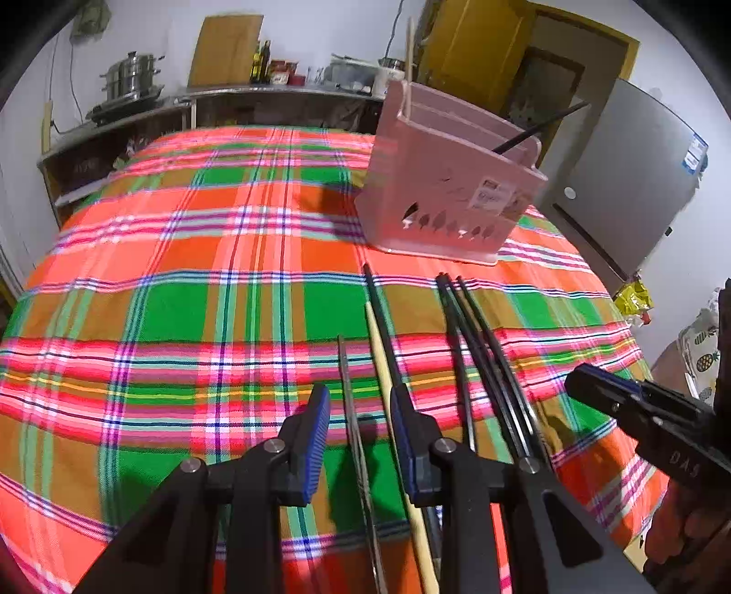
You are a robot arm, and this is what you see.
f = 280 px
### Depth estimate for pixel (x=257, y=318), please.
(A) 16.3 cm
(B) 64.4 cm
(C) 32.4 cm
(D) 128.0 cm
A

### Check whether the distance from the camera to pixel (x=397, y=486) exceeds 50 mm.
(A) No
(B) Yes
B

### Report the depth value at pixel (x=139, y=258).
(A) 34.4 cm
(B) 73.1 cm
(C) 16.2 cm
C

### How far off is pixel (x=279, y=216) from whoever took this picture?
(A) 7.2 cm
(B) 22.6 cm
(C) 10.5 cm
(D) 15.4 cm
B

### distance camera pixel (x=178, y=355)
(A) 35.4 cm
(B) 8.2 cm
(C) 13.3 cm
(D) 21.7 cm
C

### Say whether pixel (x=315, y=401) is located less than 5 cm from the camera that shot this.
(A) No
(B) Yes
A

